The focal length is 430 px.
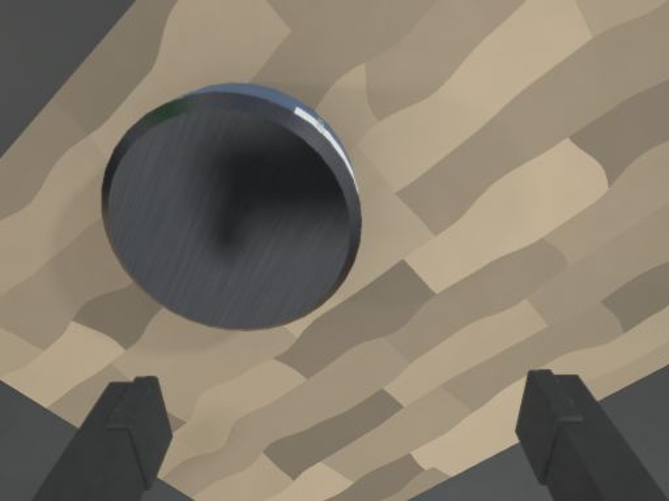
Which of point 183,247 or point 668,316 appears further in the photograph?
point 668,316

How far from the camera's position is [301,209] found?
0.14 meters

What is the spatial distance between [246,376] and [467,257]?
119 millimetres

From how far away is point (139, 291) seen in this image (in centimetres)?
19.0

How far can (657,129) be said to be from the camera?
0.16m

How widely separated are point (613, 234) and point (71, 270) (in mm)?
230

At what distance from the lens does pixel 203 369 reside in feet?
0.69

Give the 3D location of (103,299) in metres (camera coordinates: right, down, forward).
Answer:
(-0.102, 0.022, 0.192)

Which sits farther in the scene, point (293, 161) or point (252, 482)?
point (252, 482)

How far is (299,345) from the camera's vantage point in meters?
0.20

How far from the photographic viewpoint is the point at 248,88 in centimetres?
13.7

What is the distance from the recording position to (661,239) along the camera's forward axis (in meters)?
0.18

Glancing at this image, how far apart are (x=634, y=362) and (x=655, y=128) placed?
4.59 inches

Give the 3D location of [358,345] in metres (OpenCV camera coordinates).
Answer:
(0.011, 0.045, 0.206)

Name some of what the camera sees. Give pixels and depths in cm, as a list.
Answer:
- can [233, 208]: 13.6 cm

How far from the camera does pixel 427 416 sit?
228mm

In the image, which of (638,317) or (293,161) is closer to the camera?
(293,161)

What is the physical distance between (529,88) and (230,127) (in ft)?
0.35
